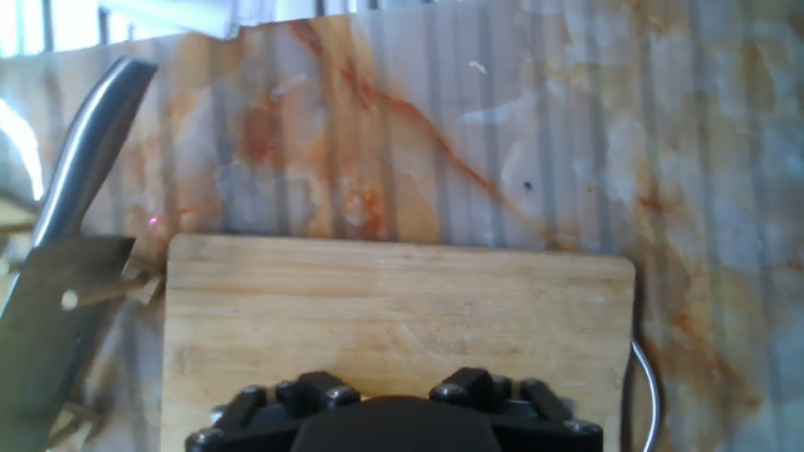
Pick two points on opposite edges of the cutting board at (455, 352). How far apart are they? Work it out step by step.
Real span ≈ 33.2 cm
Opposite edges: (164, 342), (627, 358)
Span in the image = √((627 − 164)² + (358 − 342)²) = 463 px
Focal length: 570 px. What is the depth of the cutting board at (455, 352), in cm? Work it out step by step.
Distance from the camera = focal length × real span / span in the image = 570 × 33.2 / 463 = 40.9 cm
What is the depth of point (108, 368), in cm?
41.8
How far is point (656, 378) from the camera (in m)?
0.431
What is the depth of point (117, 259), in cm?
39.3
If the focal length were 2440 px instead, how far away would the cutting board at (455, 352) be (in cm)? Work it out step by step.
Distance from the camera = focal length × real span / span in the image = 2440 × 33.2 / 463 = 175.0 cm
